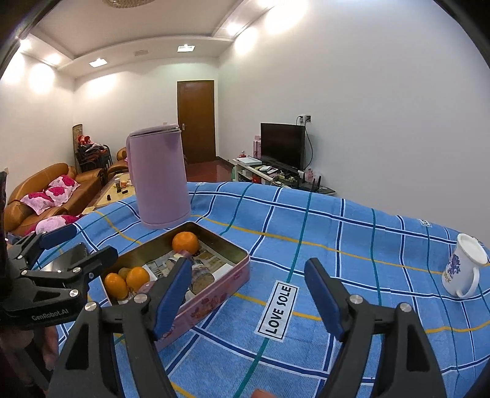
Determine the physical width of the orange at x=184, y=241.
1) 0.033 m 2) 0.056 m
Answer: 1)
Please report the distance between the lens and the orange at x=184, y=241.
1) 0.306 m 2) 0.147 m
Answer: 1)
